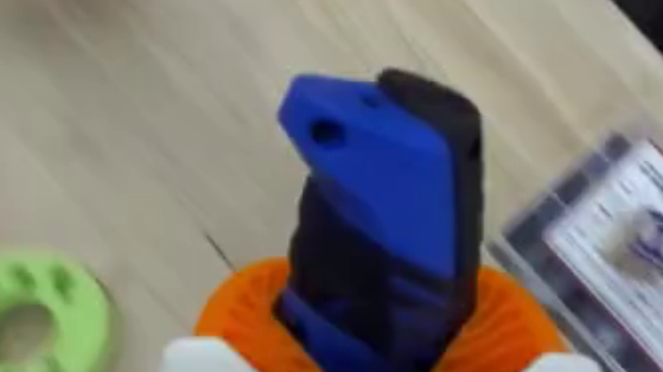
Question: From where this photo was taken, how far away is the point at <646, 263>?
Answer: 0.396 meters

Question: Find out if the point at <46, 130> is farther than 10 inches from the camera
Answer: yes

